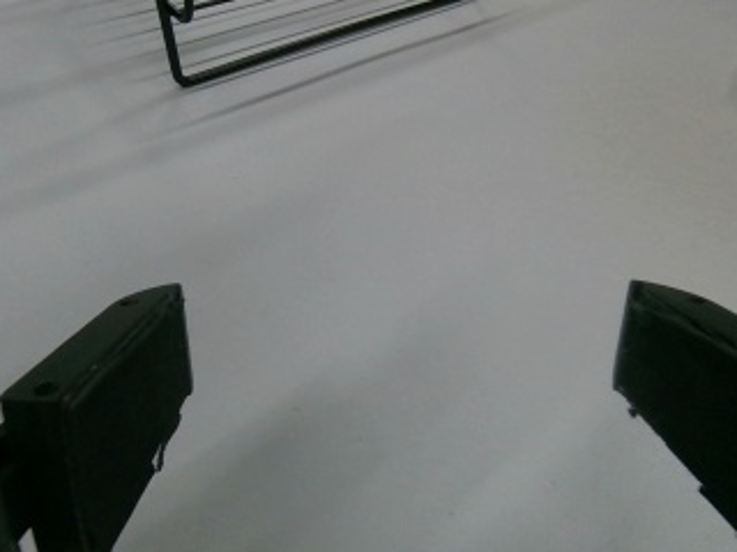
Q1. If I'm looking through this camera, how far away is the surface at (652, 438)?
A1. I'd say 5.8 inches.

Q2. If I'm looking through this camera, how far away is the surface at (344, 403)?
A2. I'd say 5.6 inches.

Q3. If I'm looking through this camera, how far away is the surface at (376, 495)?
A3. I'd say 5.0 inches.

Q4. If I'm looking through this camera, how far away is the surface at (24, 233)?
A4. I'd say 6.4 inches.

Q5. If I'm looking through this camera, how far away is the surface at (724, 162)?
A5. I'd say 9.3 inches.

